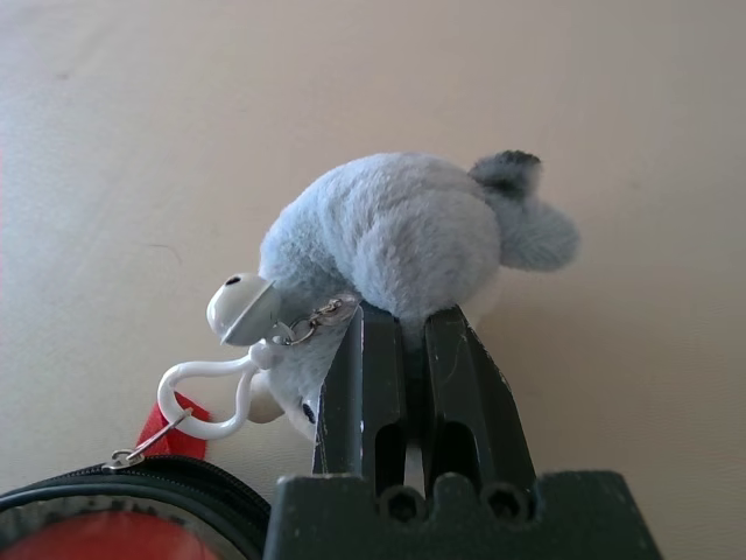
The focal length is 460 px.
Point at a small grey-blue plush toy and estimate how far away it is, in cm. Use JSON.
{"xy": [408, 232], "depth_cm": 11.6}
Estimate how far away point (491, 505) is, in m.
0.063
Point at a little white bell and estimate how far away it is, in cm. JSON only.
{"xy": [245, 308], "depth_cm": 12.7}
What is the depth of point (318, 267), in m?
0.129
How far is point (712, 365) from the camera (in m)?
0.133
